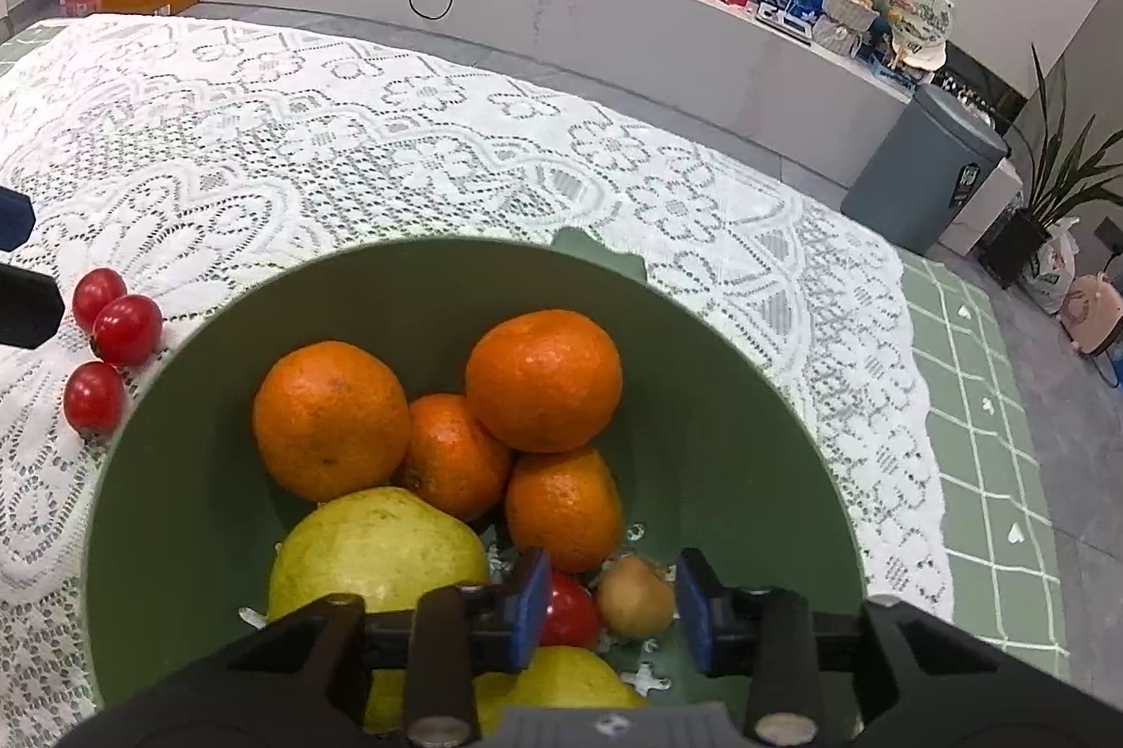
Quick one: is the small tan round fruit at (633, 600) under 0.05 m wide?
yes
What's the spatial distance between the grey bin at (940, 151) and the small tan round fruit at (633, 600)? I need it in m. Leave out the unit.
1.271
